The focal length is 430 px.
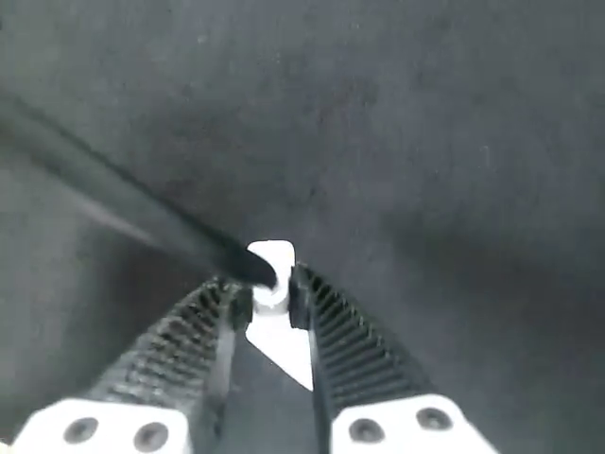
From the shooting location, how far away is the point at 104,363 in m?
0.22

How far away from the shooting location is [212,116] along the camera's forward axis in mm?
213

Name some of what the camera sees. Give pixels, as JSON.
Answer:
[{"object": "small white plug", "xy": [283, 256]}]

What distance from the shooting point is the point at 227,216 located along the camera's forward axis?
8.30 inches

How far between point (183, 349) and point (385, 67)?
162 mm

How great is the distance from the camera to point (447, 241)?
0.20 m

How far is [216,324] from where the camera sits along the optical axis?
102 mm

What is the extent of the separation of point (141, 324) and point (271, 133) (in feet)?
0.38

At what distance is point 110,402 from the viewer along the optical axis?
0.256 ft

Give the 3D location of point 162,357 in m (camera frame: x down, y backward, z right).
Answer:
(0.029, -0.090, -0.028)

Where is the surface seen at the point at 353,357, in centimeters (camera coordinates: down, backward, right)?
(2.9, -9.3, 1.2)

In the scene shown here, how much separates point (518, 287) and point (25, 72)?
0.875 ft

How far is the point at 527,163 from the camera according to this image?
0.19 m

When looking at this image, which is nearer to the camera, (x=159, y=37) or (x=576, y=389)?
(x=576, y=389)

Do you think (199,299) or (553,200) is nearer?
(199,299)

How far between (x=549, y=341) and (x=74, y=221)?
0.766 ft

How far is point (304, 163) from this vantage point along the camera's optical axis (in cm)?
20.6

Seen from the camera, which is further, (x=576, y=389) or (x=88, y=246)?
(x=88, y=246)
